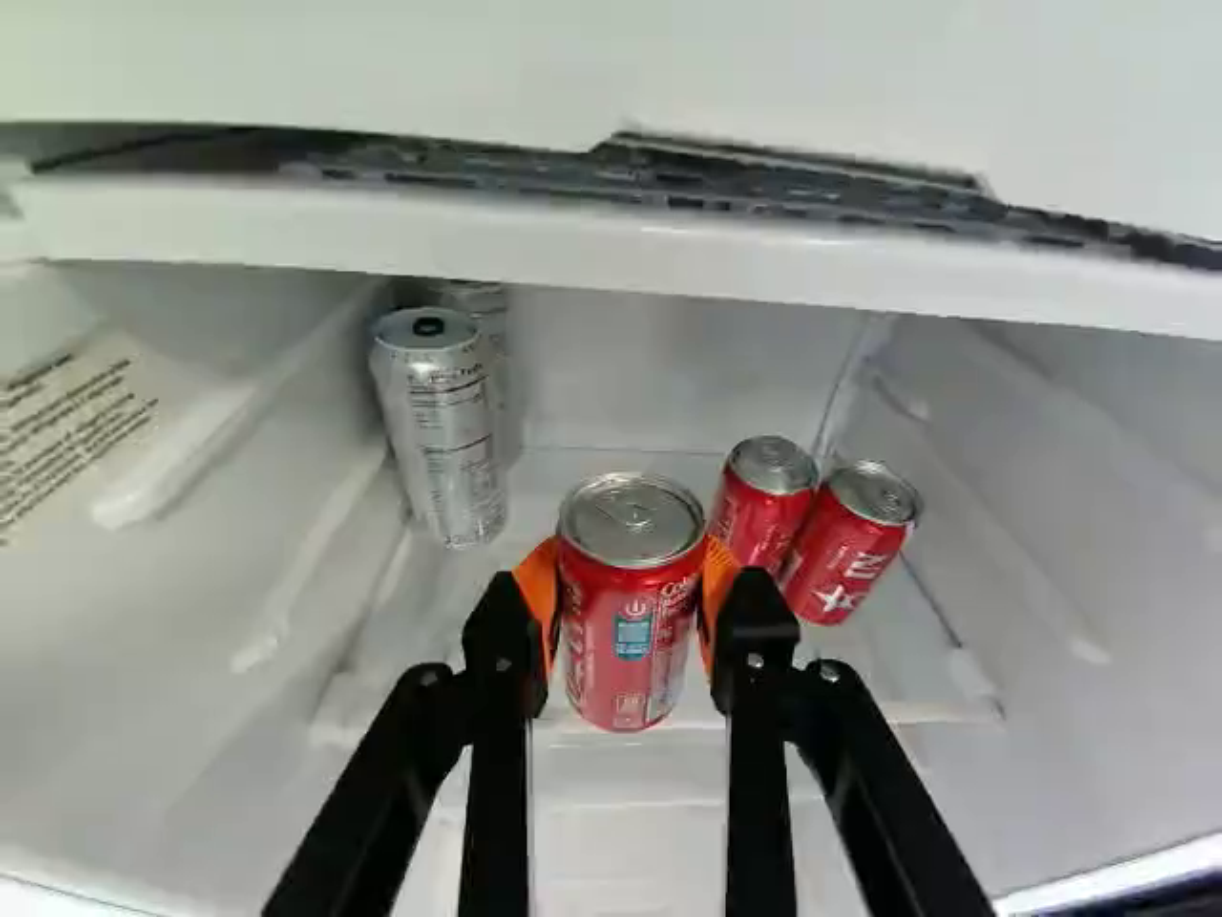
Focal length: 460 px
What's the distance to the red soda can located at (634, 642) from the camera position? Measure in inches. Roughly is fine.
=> 6
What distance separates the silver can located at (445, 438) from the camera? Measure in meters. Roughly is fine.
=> 0.27
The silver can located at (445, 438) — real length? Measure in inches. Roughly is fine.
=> 6
